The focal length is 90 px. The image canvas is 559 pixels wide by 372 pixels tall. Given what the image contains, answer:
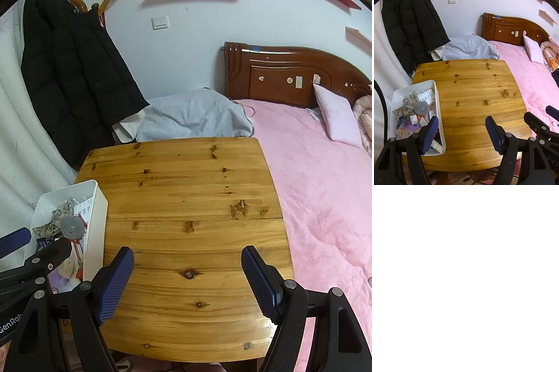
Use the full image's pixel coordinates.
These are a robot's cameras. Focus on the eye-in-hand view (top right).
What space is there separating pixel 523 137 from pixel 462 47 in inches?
33.67

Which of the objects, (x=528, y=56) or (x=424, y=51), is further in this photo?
(x=528, y=56)

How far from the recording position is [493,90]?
0.449 meters

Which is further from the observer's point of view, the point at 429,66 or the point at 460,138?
the point at 429,66

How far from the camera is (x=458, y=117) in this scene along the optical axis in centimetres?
37.1

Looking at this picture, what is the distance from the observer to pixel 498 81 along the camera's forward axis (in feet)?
1.581

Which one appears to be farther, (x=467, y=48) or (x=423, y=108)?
(x=467, y=48)

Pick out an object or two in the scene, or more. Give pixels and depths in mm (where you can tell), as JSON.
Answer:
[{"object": "bin", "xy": [438, 99]}, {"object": "bare table", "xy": [475, 88], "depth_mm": 453}]

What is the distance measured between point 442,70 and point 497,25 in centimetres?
86.7

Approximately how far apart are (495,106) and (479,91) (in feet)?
0.355

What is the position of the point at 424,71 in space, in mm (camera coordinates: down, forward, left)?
(-136, 514, 266)

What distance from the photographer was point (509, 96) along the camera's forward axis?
0.431m

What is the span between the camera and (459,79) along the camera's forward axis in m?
0.482

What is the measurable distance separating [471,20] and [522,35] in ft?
2.315

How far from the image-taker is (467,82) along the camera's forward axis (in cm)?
47.4

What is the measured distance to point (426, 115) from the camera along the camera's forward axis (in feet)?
1.108

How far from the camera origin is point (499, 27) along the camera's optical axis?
791mm

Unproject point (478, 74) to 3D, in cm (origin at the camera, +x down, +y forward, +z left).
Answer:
(-10.8, 50.9, -6.9)
